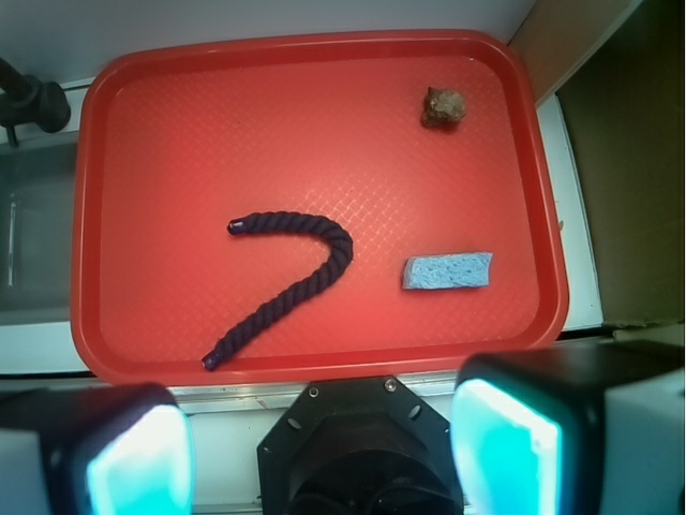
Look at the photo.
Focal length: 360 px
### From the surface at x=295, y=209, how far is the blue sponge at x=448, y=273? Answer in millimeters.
138 millimeters.

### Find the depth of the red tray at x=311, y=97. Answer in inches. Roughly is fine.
12 inches.

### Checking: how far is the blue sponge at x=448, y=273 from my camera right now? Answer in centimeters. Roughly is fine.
28 centimeters.

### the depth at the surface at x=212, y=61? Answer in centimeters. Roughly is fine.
31 centimeters.

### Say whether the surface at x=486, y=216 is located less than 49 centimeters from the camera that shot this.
Yes.

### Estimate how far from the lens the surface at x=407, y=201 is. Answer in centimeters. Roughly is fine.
31 centimeters.

